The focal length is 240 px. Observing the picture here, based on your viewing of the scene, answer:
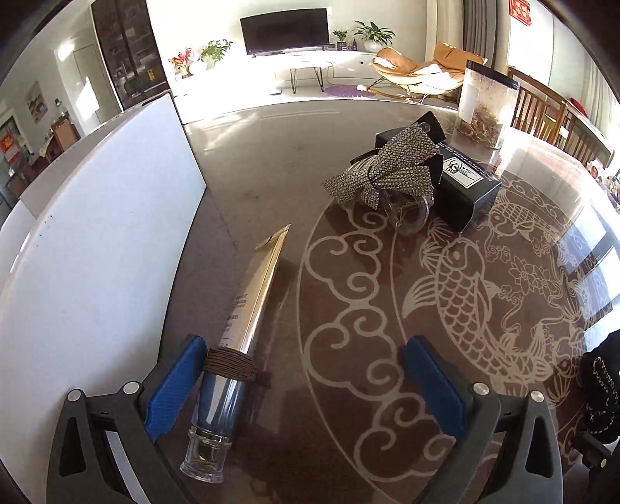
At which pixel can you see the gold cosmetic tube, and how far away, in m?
(248, 314), 0.113 m

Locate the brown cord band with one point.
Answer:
(231, 363)

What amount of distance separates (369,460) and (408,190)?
148 mm

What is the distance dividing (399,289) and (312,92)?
95.25 inches

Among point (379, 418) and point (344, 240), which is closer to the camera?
point (379, 418)

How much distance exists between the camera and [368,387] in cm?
10.7

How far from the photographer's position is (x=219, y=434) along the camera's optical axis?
0.266 feet

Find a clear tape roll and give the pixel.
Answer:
(407, 209)

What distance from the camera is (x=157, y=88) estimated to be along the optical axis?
6.073ft

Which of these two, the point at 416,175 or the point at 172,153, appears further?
the point at 172,153

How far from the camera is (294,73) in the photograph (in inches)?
71.83

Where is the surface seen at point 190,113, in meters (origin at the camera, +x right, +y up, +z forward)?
(-1.233, 1.684, 1.973)

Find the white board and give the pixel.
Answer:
(97, 233)

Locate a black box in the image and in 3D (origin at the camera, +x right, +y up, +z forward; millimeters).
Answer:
(461, 182), at (114, 62, 138)

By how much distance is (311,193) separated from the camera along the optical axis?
7.46 inches

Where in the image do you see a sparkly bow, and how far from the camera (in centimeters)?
[388, 171], 12.2 centimeters

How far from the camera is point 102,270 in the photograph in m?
0.084

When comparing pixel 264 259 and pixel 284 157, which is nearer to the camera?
pixel 264 259

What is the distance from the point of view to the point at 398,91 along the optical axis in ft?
5.206

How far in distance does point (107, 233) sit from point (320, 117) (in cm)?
29.9

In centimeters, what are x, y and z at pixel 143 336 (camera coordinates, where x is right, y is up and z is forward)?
(-9.3, -3.9, 11.2)

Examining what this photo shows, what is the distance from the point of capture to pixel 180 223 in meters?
0.165

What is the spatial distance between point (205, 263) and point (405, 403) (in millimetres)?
154
